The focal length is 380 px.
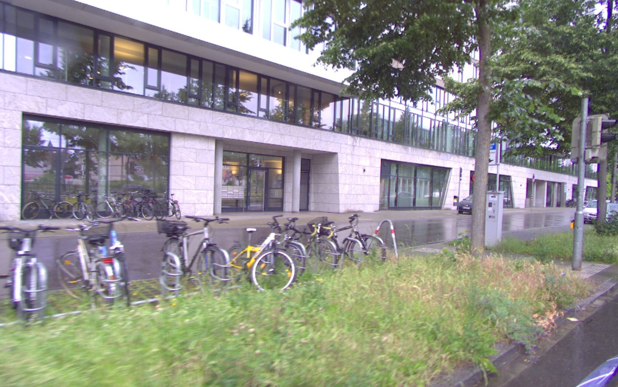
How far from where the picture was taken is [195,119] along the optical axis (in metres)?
17.0

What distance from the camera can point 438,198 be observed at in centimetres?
3368

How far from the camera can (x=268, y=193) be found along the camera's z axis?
80.4 ft

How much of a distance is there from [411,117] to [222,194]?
54.7 feet

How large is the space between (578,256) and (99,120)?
50.2ft

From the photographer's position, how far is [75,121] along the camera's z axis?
13982 millimetres

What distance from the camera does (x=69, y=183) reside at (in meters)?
18.8

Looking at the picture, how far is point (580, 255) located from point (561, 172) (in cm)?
5578

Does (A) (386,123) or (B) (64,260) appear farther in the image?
(A) (386,123)

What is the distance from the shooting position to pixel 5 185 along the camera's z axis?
39.8 feet

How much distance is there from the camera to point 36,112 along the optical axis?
12720 millimetres

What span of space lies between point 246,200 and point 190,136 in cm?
583

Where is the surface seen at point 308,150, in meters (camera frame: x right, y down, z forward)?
(-0.04, -2.49, 23.44)

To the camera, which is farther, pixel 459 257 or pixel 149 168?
pixel 149 168

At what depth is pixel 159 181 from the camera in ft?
70.9

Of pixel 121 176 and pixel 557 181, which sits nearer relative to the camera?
pixel 121 176

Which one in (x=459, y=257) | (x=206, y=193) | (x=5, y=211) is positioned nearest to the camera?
(x=459, y=257)

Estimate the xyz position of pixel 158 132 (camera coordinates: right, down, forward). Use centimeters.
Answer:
(-657, -257, 1636)

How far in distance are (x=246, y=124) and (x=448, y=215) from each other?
1437cm

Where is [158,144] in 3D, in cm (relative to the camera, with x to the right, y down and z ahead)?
(-744, -234, 1846)

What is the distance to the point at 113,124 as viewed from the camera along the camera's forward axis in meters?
14.7

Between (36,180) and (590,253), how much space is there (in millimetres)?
23529

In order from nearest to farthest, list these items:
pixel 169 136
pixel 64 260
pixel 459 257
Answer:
pixel 64 260 < pixel 459 257 < pixel 169 136
